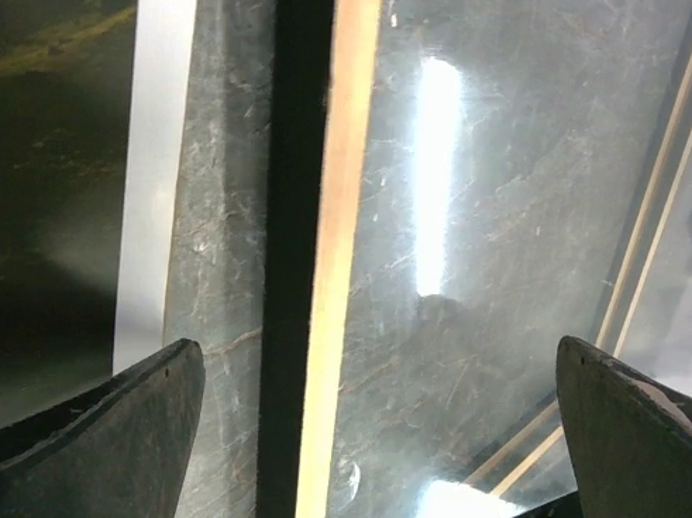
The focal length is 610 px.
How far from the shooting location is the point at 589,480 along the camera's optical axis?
0.392 feet

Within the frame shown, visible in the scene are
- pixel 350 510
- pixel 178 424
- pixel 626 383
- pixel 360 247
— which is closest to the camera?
pixel 626 383

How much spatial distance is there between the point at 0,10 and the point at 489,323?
0.25m

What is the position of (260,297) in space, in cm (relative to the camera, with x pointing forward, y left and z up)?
(18.2, 2.5, -1.2)

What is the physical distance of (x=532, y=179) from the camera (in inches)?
11.17

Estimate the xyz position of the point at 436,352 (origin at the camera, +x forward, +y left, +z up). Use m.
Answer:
(0.278, -0.042, -0.043)

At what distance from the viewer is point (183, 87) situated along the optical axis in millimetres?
136

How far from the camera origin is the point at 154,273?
0.490ft

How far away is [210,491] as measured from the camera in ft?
0.66

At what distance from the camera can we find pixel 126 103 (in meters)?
0.13

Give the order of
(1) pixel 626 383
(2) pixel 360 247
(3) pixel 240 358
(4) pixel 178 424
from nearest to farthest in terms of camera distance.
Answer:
1. (1) pixel 626 383
2. (4) pixel 178 424
3. (3) pixel 240 358
4. (2) pixel 360 247

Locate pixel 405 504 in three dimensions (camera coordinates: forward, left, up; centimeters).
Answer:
(31.8, -3.2, -13.1)

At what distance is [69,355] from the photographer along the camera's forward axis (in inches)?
5.57

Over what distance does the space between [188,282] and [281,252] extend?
0.092 ft

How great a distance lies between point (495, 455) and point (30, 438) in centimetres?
35.4

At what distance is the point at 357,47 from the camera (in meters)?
0.16

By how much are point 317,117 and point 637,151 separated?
292mm

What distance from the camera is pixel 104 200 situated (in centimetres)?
13.3

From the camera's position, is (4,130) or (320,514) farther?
(320,514)

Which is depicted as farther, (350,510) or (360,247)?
(350,510)

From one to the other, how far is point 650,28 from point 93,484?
1.121 ft

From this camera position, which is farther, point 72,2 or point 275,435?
point 275,435

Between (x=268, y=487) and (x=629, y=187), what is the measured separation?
0.995 ft
